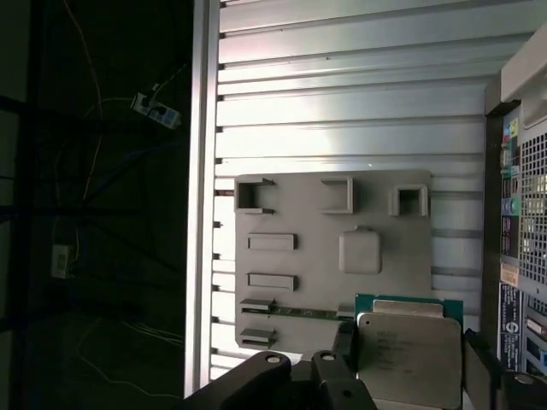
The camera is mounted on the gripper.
Operator: distance camera point (481, 58)
Use inches.
Robot: about 13.3 inches
Operator: distance camera point (89, 54)
Use inches.
Robot: about 55.4 inches
Operator: distance camera point (157, 289)
Use inches.
Robot: about 51.1 inches
Operator: distance camera point (149, 364)
Use inches.
Robot: about 51.2 inches
